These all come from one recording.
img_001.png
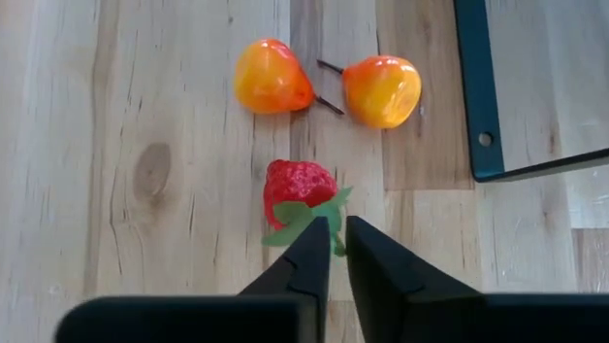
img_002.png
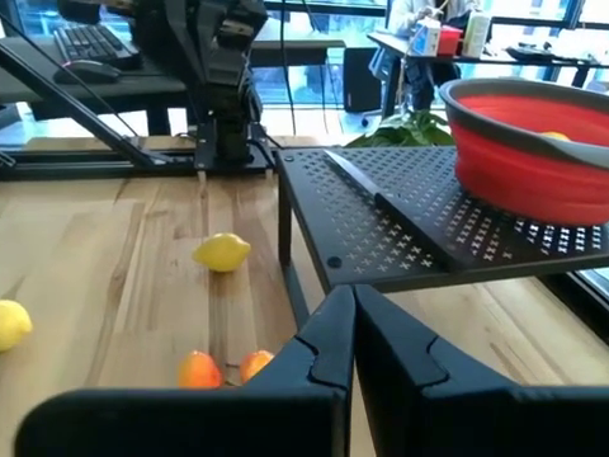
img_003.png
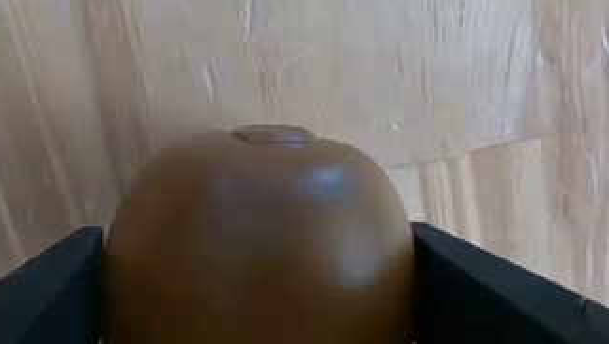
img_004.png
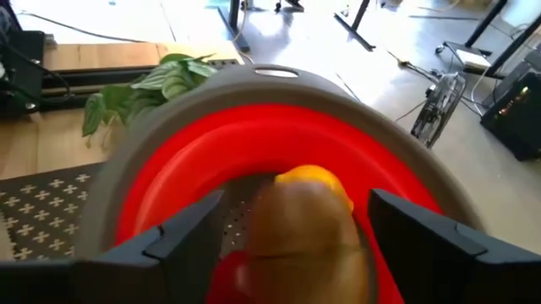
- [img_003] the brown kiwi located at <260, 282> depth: 8.4 centimetres
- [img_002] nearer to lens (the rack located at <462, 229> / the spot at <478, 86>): the rack located at <462, 229>
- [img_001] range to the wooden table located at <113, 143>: 15.3 centimetres
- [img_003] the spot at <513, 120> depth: 13.4 centimetres
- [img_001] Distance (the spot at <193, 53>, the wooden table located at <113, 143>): 5.9 centimetres
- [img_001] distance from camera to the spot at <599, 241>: 14.2 centimetres
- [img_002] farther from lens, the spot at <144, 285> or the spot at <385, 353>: the spot at <144, 285>
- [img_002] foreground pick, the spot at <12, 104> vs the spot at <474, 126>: the spot at <474, 126>
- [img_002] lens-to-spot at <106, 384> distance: 34.1 centimetres
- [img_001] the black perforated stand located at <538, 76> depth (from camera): 15.4 centimetres
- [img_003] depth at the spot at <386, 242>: 9.3 centimetres
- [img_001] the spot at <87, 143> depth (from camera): 15.3 centimetres
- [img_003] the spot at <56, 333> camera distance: 7.4 centimetres
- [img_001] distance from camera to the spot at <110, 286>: 14.3 centimetres
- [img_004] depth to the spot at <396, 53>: 283.7 centimetres
